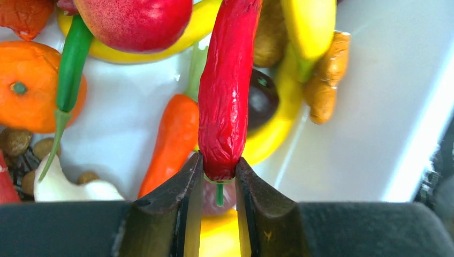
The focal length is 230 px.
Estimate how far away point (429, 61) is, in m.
0.14
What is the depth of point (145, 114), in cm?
23.2
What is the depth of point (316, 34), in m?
0.17
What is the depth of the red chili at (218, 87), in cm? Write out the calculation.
Real size ≈ 2.7 cm
Edges: (200, 86), (248, 91)
Apparent size = sqrt((248 - 200)^2 + (91 - 86)^2) = 48 px
Depth = focal length * real size / apparent size = 230 * 2.7 / 48 = 12.9 cm
